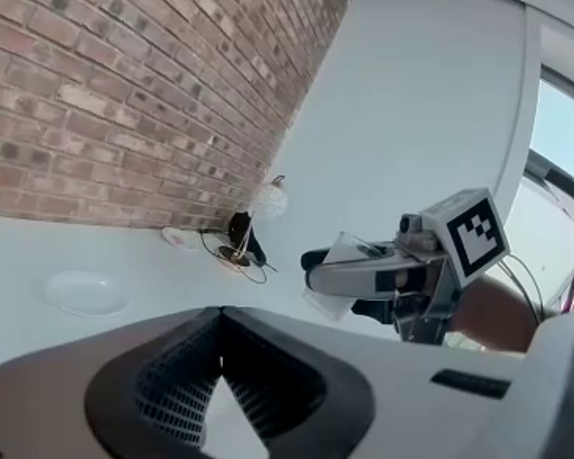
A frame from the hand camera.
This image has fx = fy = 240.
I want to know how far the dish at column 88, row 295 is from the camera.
~0.365 metres.

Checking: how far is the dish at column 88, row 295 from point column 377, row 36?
~1.744 metres.

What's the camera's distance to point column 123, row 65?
~0.392 metres.

